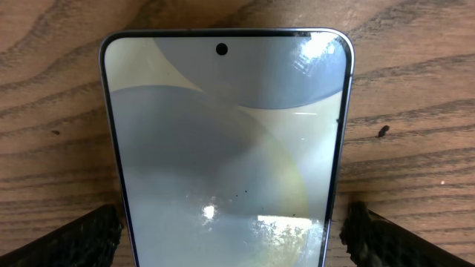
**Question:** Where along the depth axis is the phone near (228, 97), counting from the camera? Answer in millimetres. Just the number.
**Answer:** 74

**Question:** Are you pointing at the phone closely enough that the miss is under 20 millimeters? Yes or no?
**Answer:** no

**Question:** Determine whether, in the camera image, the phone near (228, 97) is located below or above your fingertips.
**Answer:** above

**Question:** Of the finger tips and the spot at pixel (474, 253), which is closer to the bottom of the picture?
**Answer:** the spot at pixel (474, 253)

